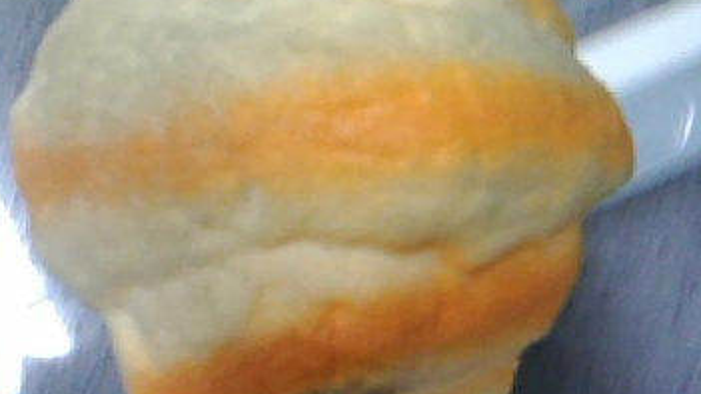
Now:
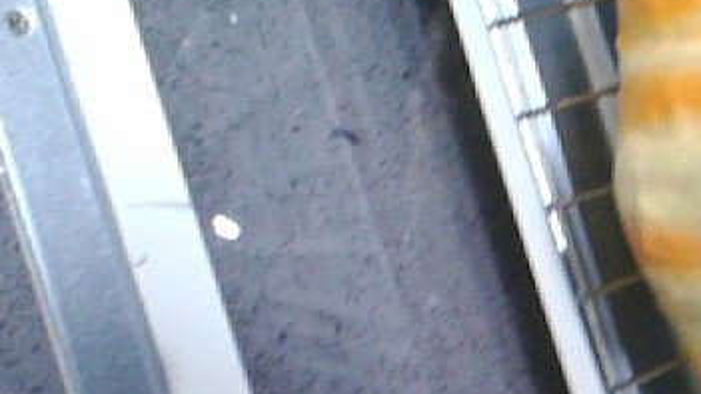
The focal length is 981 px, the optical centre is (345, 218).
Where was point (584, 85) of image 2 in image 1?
out of view
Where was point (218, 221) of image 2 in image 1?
out of view
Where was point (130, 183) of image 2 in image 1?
out of view
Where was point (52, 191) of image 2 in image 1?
out of view
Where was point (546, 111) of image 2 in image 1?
out of view
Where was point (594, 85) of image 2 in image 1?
out of view
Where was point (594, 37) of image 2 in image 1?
out of view
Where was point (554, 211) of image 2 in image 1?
out of view
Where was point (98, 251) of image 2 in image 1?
out of view
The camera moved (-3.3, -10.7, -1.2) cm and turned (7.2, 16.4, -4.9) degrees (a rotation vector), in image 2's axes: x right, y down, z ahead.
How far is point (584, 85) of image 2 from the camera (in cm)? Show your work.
Same point in image 1: out of view, so can't triangulate
Depth by eye ≈ 28.7 cm
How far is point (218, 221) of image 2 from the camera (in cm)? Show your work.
Same point in image 1: out of view, so can't triangulate
Depth by eye ≈ 27.1 cm
